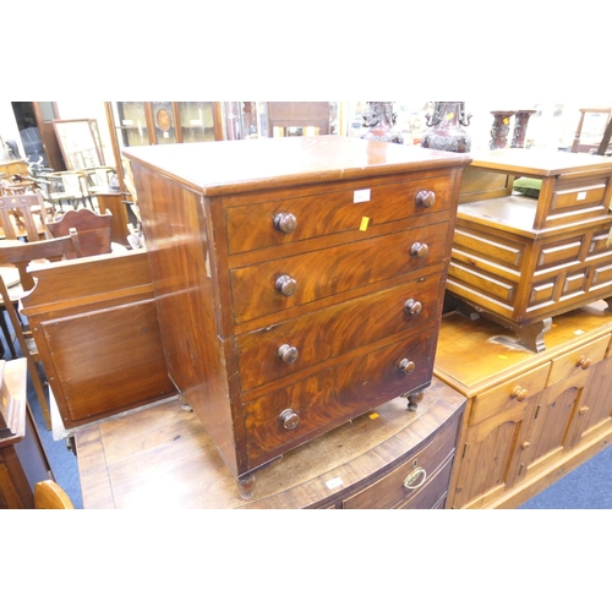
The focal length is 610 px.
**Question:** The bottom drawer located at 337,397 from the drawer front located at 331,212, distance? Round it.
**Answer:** 43cm

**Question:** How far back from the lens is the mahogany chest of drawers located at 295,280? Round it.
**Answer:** 116cm

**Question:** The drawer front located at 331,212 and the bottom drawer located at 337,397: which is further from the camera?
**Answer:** the bottom drawer

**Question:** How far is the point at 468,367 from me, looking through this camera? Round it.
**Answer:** 178cm

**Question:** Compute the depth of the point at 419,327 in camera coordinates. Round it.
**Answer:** 145cm

